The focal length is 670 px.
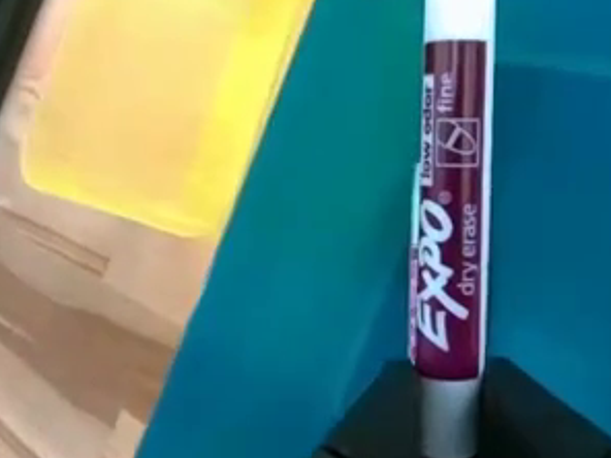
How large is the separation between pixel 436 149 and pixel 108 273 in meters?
0.26

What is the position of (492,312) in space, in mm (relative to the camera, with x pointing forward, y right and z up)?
(197, 57, -25)

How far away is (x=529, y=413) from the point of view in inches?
3.13

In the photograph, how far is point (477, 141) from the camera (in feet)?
0.31

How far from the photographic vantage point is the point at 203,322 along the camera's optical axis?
0.18m

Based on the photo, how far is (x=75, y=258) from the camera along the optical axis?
353mm

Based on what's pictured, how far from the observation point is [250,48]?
0.30 meters

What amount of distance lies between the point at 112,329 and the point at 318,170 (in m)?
0.17

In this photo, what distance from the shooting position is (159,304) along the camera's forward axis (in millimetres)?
302

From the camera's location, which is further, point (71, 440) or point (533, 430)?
point (71, 440)

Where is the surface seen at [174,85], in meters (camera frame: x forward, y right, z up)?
(0.295, -0.054, 0.060)

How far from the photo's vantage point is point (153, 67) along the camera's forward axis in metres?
0.29

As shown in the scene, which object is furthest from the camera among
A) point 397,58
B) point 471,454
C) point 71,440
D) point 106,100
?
point 71,440

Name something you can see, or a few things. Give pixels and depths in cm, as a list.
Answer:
- maroon label (444, 227): 9.3 cm

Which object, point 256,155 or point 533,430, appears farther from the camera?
point 256,155

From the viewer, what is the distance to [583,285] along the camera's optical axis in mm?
181

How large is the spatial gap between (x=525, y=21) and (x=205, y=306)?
121 millimetres

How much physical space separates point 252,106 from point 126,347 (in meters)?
0.12
